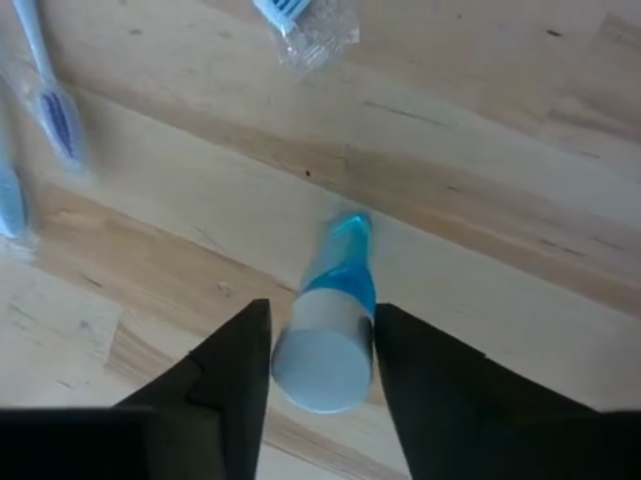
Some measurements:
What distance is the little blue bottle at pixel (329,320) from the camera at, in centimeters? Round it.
10 cm
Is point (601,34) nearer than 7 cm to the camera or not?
no
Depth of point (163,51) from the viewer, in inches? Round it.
7 in
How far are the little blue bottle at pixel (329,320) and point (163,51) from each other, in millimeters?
135 mm
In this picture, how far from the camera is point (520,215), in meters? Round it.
0.18 m
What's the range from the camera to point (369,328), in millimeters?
106 mm
